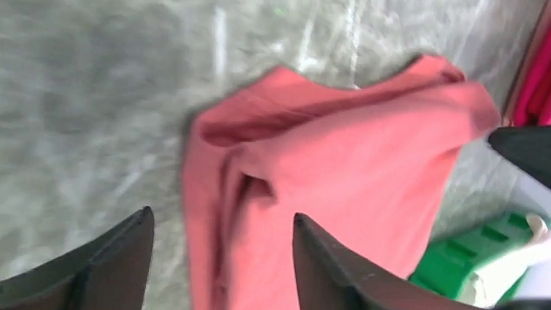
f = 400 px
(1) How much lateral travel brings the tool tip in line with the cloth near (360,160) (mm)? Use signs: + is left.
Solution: -75
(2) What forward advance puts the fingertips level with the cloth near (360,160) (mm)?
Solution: 70
